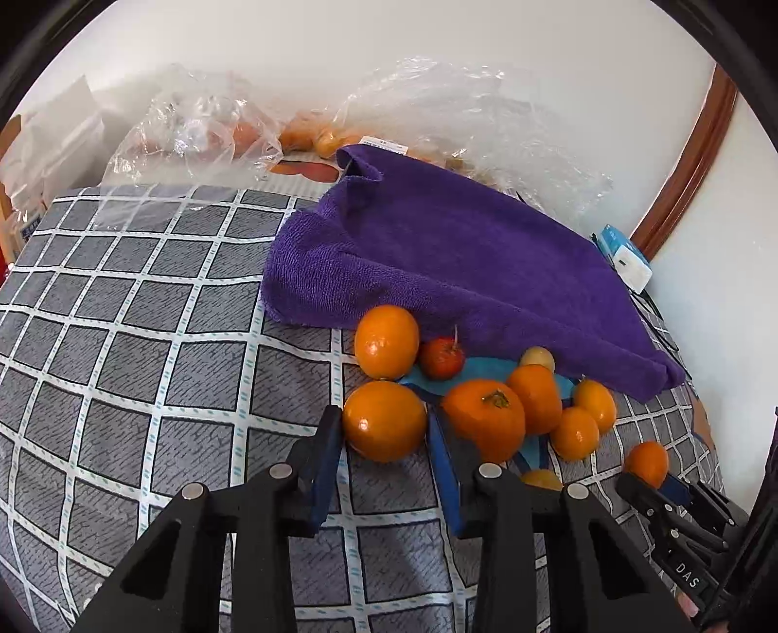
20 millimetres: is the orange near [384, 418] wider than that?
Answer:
Yes
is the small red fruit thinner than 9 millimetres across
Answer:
No
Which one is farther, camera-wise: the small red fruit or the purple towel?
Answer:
The purple towel is deeper.
